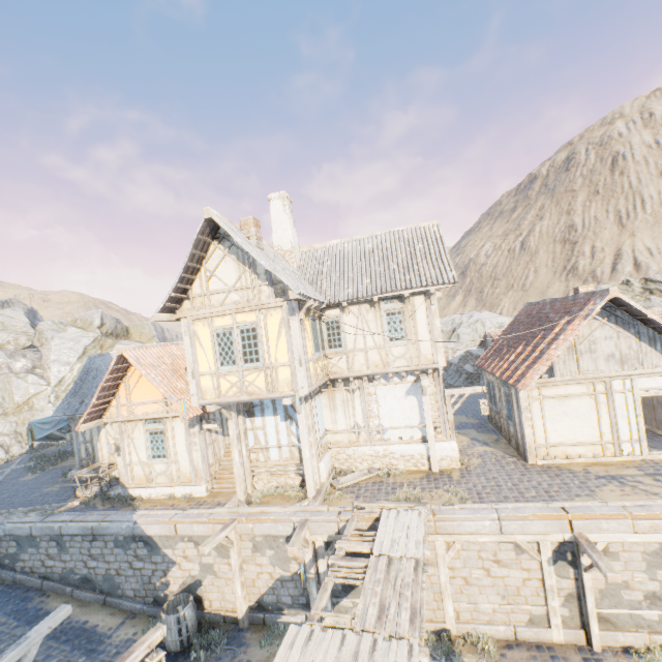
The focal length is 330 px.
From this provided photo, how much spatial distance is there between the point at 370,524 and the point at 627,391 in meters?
10.1

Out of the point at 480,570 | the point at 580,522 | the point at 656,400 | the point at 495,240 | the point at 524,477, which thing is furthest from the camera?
the point at 495,240

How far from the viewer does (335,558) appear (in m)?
8.27

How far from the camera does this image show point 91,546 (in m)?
12.3

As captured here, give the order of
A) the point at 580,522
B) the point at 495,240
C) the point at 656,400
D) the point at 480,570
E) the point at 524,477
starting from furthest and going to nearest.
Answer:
the point at 495,240, the point at 656,400, the point at 524,477, the point at 480,570, the point at 580,522

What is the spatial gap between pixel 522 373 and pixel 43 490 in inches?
888

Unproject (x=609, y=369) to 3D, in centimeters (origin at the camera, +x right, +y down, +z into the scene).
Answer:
(983, 137, 1167)

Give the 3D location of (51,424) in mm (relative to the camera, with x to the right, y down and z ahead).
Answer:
(-15665, 5241, 18531)

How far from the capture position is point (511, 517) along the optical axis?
9211 millimetres

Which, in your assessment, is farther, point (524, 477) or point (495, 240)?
point (495, 240)

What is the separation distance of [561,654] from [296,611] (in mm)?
7405

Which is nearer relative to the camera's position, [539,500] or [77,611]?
[539,500]

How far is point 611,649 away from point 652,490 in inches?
169

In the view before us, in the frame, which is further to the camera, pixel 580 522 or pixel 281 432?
pixel 281 432

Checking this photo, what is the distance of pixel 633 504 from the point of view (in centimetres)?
912

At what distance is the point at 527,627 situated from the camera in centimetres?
912

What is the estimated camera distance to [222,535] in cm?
1027

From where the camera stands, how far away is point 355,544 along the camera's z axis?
8695mm

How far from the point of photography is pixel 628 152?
60.8 meters

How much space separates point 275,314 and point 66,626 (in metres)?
12.7

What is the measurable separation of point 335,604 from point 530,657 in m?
5.33

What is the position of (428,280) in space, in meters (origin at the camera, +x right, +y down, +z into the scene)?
(3.63, -1.86, 12.30)

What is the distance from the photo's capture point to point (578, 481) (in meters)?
10.7
